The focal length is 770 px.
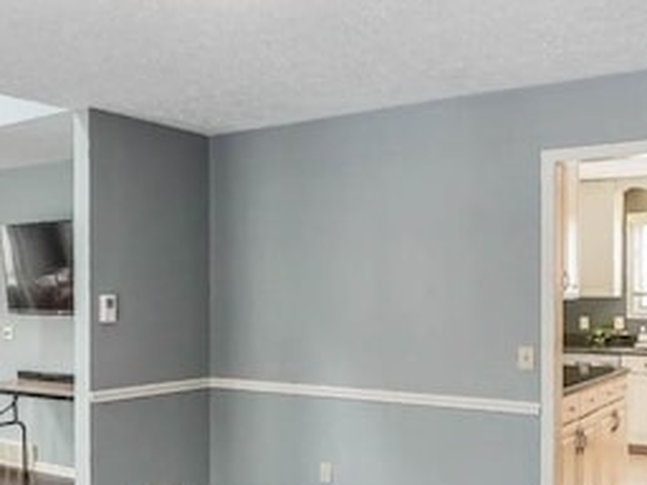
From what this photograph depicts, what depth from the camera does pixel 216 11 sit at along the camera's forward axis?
2921 mm

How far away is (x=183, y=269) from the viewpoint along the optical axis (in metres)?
4.92

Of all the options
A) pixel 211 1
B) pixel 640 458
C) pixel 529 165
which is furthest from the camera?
pixel 640 458

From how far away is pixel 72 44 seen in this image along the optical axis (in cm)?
318

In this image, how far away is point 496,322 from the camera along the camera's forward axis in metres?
4.27

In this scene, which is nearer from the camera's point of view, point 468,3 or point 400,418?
point 468,3

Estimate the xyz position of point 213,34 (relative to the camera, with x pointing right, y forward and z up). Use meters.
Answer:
(-0.46, 3.17, 0.84)

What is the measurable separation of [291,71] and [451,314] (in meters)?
1.61

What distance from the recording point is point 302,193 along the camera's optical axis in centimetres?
486

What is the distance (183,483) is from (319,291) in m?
1.53

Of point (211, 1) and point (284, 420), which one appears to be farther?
point (284, 420)

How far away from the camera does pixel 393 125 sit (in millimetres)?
4599

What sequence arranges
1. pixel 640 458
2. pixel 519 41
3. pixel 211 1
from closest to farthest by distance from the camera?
pixel 211 1
pixel 519 41
pixel 640 458

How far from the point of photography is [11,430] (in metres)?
6.01

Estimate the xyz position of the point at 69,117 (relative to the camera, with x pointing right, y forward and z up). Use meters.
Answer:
(-1.53, 4.50, 0.75)

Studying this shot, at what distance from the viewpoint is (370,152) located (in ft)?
15.3

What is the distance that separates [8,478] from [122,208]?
2.61 meters

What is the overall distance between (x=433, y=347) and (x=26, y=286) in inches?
127

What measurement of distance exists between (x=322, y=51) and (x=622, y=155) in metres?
1.62

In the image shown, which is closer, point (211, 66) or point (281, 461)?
point (211, 66)

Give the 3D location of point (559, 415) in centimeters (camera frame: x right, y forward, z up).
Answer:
(119, 418, -91)

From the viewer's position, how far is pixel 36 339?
603 centimetres

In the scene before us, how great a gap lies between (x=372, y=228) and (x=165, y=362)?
4.99 feet
